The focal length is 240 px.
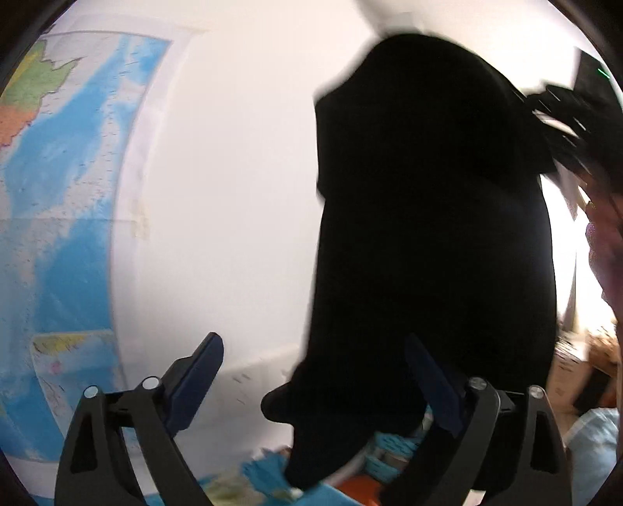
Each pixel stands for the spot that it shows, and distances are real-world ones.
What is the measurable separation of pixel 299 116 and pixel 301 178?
0.11 m

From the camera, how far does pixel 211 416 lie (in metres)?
0.25

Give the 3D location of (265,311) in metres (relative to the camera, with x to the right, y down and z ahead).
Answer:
(-0.059, 0.062, 0.309)

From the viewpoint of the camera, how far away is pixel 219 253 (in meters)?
0.26

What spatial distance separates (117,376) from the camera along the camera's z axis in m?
0.17

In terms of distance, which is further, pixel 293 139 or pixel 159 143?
pixel 293 139

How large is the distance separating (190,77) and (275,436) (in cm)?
53.2

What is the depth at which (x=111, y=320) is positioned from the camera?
6.80 inches

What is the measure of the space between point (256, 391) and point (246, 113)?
379mm

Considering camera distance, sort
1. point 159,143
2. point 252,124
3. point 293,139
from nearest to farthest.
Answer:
point 159,143 → point 252,124 → point 293,139

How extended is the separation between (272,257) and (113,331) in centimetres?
21.9

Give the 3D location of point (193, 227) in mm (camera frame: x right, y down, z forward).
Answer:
(-128, -41, 238)

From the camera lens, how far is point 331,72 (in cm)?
37.5

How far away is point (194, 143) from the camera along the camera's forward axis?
0.22 meters

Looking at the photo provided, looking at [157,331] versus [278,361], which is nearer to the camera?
[157,331]

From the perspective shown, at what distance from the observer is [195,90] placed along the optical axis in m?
0.21

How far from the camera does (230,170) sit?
0.859 feet

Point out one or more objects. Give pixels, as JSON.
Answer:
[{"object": "large black garment", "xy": [428, 214]}, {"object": "coloured wall map", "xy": [58, 195]}]
